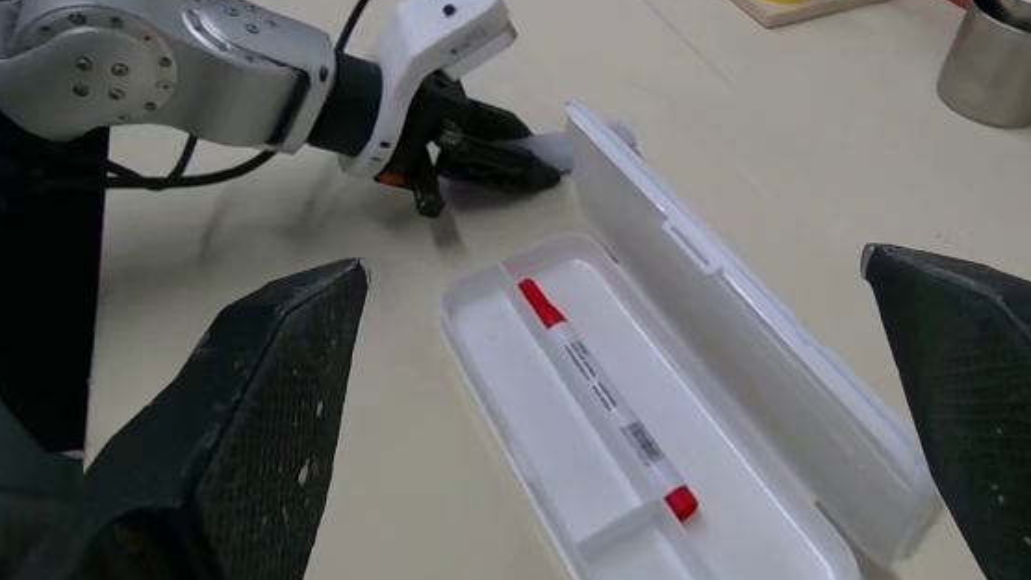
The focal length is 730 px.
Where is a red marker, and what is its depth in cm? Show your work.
Location: (572, 351)
Edges: (521, 284), (691, 516)
Size in the image = sqrt((691 - 521)**2 + (516 - 284)**2) = 288 px
Actual size ~ 13.1 cm
Distance from the camera = focal length * actual size / size in the image = 730 * 13.1 / 288 = 33.2 cm
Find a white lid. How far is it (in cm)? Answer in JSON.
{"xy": [844, 443], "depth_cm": 21.9}
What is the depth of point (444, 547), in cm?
27.4
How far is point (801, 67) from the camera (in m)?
0.529
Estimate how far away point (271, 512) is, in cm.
6.9
